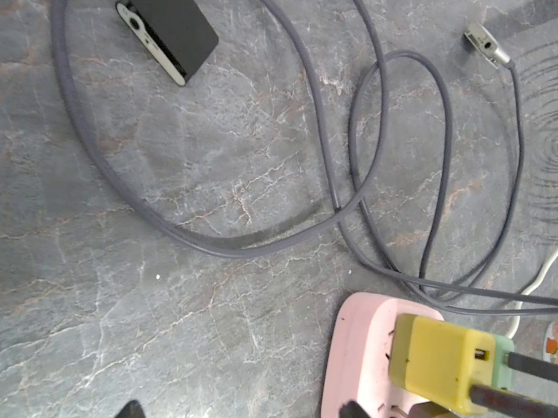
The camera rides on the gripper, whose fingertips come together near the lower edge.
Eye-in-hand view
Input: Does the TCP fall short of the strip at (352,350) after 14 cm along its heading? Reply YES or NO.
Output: NO.
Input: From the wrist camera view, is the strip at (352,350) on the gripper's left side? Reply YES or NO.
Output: NO.
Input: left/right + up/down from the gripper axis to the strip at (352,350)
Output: 6.9 cm to the right, 7.2 cm down.
